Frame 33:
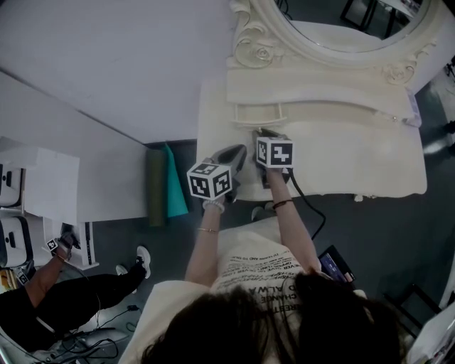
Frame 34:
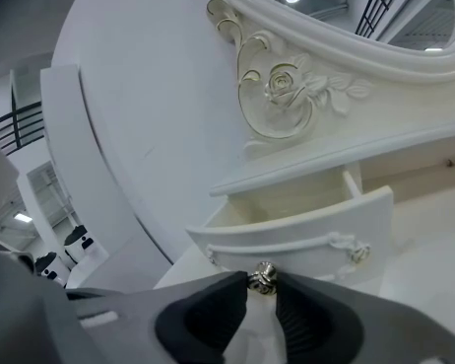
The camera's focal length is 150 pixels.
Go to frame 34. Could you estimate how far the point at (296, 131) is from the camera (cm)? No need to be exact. 22
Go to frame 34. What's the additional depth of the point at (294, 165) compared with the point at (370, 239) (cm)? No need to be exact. 6
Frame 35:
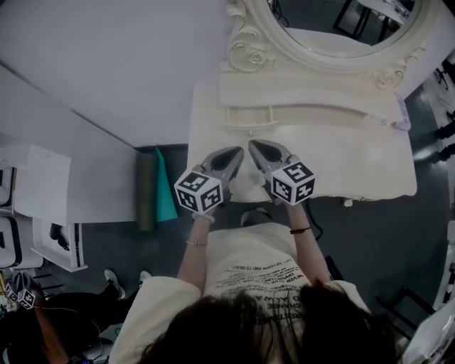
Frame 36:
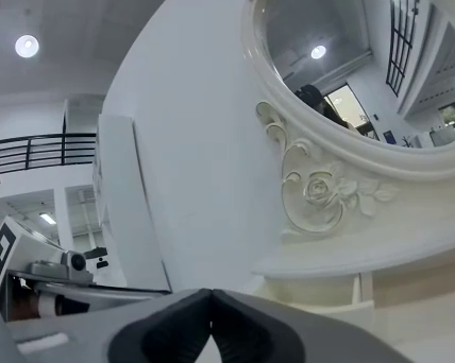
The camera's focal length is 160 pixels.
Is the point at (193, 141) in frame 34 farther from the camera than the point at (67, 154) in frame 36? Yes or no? no
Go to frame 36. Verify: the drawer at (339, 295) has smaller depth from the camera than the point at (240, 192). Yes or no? yes
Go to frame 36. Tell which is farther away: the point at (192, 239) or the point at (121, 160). point at (121, 160)
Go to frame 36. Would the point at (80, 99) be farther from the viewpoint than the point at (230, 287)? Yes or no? yes
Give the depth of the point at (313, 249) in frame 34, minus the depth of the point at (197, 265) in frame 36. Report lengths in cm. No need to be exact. -53
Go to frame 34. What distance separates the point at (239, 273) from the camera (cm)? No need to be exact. 9
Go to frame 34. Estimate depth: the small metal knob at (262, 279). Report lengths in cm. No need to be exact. 9
